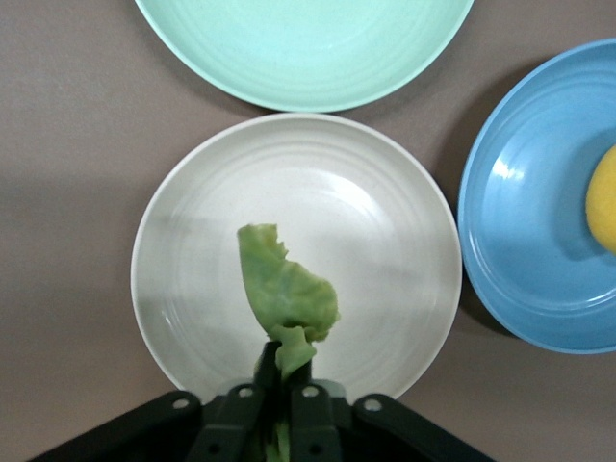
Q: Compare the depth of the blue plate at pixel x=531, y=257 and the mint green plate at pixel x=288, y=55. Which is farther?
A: blue plate
